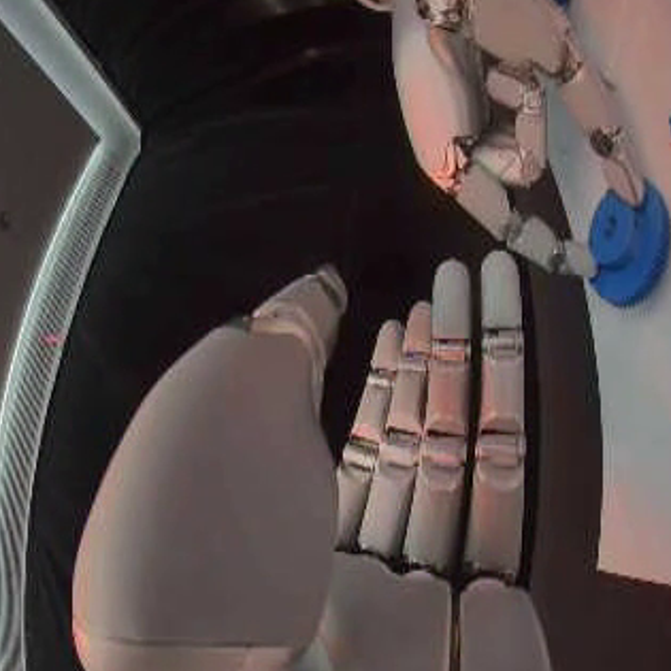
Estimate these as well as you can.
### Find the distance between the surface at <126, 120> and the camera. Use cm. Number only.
109.4

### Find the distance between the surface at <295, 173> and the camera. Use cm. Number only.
80.1

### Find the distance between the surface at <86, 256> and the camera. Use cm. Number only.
94.1

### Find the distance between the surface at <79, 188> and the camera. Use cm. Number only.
90.5

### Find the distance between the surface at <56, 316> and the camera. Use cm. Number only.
81.3

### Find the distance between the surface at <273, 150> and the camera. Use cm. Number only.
86.5

